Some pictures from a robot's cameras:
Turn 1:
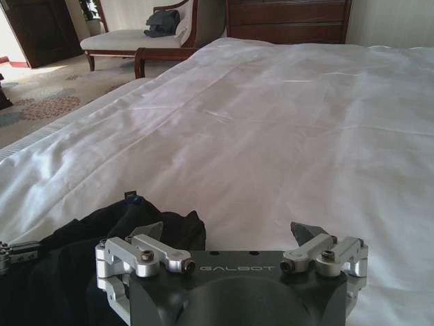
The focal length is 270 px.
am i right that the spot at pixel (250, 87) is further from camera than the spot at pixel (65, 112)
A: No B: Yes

A

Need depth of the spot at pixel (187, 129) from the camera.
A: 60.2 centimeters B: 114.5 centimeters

A

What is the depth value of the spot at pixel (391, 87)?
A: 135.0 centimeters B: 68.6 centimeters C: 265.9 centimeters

B

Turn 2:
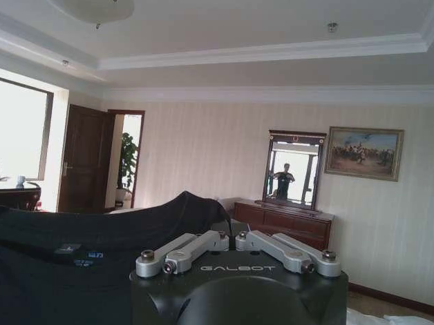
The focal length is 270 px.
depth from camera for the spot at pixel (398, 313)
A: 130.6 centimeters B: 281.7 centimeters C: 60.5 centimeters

B

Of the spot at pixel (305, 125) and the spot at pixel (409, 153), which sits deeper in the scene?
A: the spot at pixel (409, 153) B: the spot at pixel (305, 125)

B

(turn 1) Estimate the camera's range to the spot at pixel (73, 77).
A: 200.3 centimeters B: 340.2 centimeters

B

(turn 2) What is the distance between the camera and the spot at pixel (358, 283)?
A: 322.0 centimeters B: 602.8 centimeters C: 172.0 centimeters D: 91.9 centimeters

A

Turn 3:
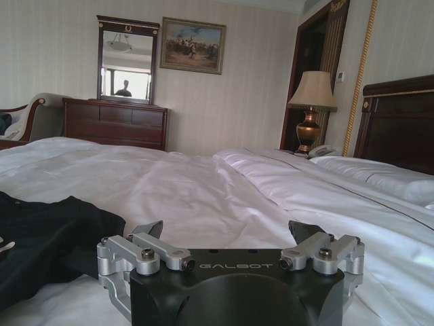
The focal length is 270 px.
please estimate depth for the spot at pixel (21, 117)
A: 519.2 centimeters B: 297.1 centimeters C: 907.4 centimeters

B

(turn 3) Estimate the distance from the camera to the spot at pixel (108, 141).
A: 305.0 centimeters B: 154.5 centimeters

A

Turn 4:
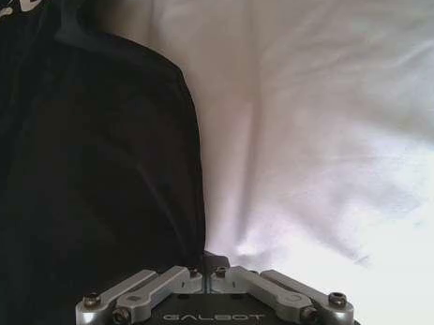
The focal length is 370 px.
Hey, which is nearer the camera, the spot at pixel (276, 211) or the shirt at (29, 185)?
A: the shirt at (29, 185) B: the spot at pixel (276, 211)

B

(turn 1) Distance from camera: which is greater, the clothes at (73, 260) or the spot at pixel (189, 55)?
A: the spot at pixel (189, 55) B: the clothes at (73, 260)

A

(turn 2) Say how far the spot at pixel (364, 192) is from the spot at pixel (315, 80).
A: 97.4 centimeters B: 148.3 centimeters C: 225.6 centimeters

B

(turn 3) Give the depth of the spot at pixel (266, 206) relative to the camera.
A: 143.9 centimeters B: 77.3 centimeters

B

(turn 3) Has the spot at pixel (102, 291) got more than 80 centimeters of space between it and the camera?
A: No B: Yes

A

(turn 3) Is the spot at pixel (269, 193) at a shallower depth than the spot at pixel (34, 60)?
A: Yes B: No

A

